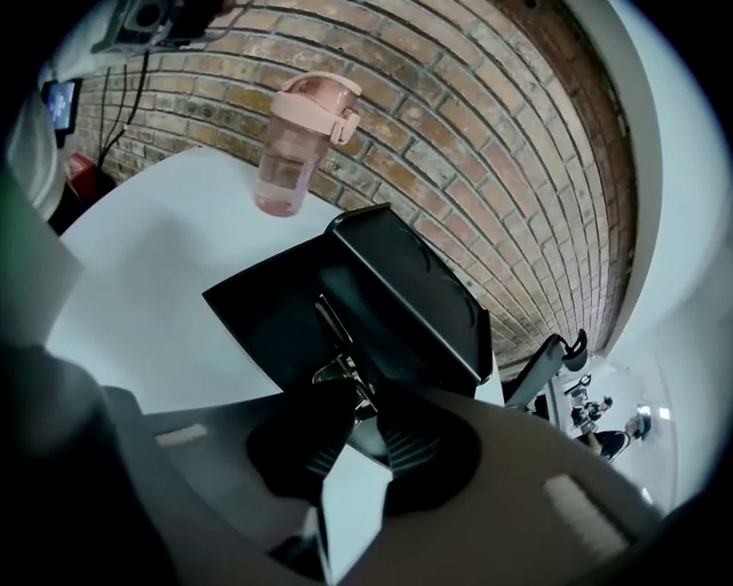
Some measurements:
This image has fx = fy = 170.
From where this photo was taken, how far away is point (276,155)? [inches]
6.1
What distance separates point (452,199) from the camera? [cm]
36.5
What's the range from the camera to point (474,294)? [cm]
61.4
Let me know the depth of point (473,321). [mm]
230
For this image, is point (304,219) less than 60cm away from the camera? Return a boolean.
True
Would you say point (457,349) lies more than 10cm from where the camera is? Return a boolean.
True
